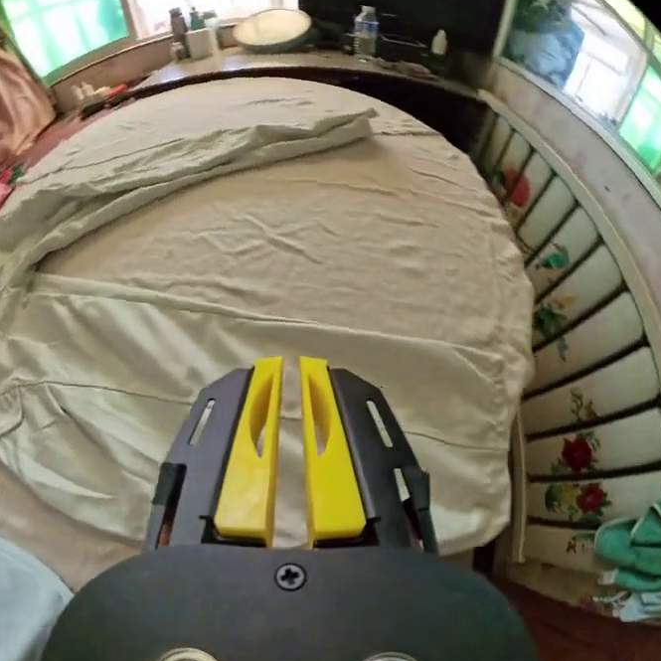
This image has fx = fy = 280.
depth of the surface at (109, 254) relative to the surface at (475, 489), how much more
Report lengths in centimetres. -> 7.6
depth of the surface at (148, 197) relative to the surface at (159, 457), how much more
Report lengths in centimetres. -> 15.0
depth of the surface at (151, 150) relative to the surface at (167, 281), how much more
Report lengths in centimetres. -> 13.3
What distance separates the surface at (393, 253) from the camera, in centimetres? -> 35.8
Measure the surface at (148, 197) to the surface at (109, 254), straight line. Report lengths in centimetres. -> 11.8
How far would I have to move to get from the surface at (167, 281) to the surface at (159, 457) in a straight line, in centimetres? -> 20.7
